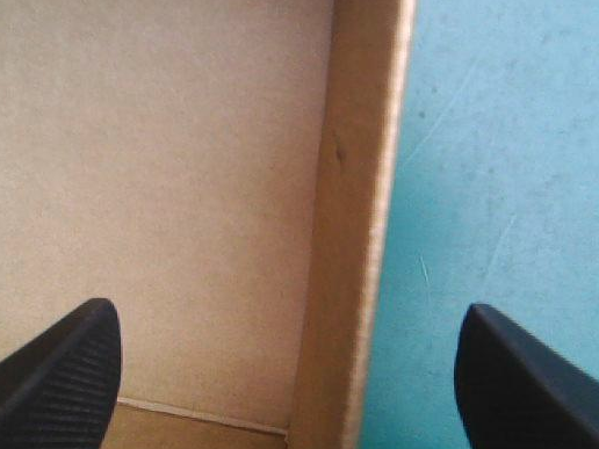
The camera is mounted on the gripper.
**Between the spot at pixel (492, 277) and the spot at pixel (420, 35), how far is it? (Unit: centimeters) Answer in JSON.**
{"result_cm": 9.2}

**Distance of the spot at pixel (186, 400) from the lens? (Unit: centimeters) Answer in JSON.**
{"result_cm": 23.3}

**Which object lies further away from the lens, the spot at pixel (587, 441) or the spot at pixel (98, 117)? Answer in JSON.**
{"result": "spot at pixel (98, 117)"}

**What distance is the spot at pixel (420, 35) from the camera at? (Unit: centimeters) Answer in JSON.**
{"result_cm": 19.9}

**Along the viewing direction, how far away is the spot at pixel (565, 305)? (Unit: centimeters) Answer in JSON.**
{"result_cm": 21.5}

